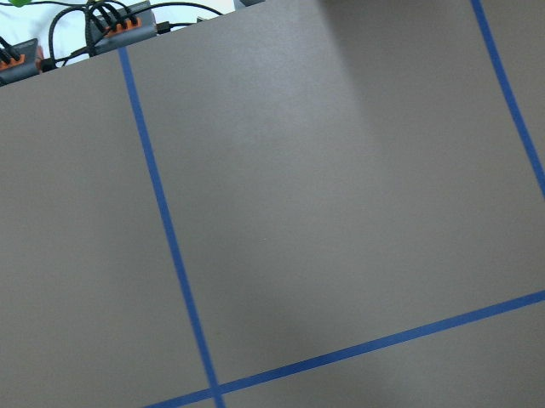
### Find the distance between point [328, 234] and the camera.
approx. 421 mm

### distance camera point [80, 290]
approx. 439 mm

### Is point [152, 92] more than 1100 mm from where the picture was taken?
no

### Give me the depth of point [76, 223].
approx. 446 mm

